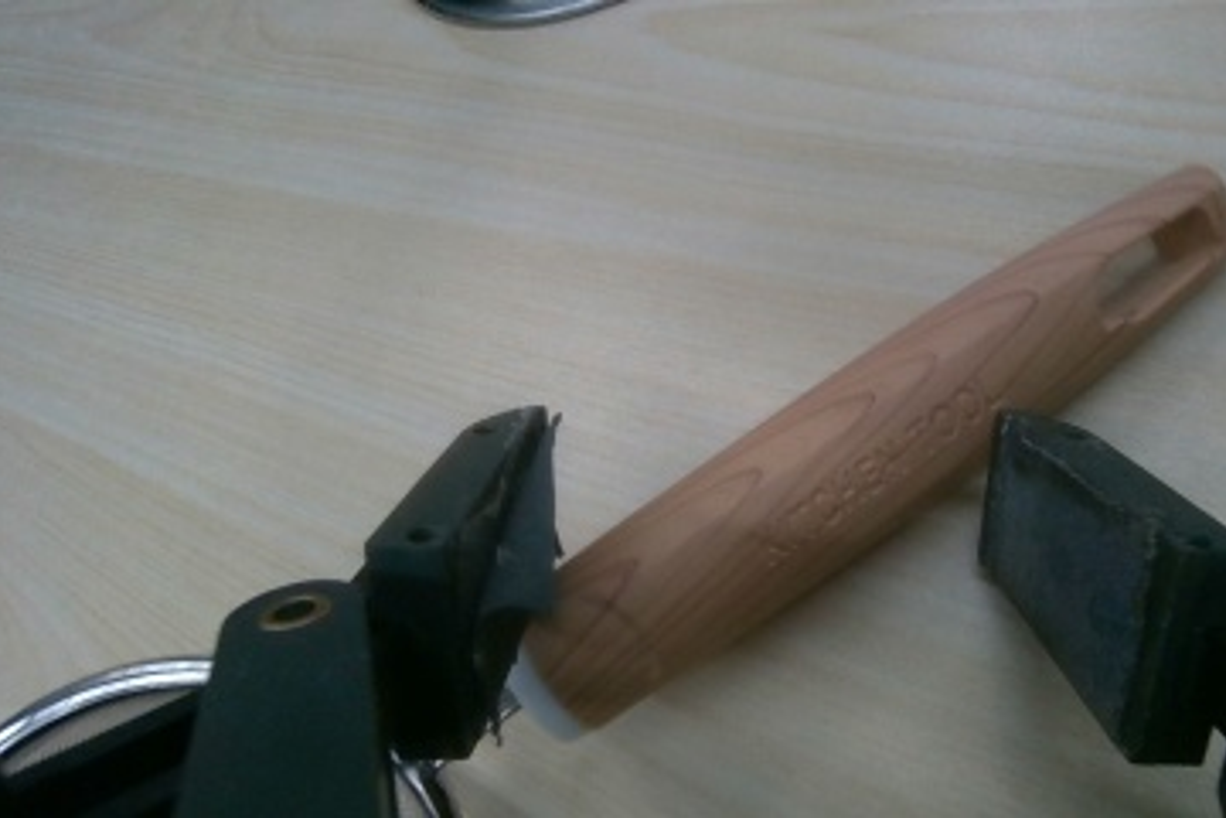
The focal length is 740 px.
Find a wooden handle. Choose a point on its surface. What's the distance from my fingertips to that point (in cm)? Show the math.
Where the fingertips would meet: pixel (758, 465), depth: about 11.2 cm
Wooden handle: pixel (795, 502), depth: about 9.9 cm
Forward = object depth - fingertip depth = 9.9 - 11.2 = -1.3 cm
Right of the fingertips: about 0.4 cm
Down from the fingertips: about 0.4 cm
Straight-line distance = sqrt(forward^2 + right^2 + down^2) = sqrt((-1.3)^2 + 0.4^2 + 0.4^2) = 1.4 cm
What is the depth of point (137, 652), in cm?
15.4
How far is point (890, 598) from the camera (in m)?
0.11
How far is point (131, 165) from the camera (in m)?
0.23
